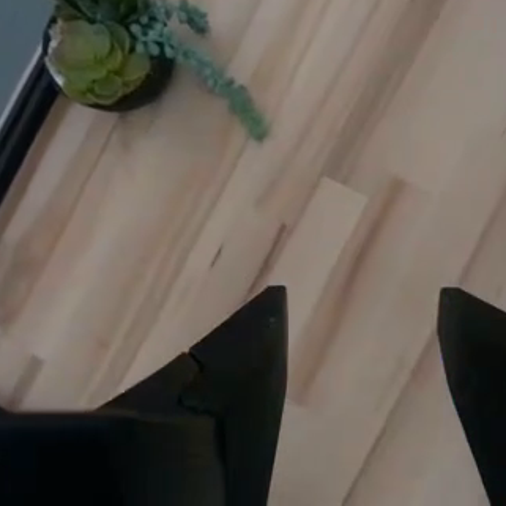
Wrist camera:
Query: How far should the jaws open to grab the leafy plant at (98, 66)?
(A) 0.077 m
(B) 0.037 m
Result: (A)
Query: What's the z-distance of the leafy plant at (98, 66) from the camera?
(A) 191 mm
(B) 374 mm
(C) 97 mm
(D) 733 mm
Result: (B)
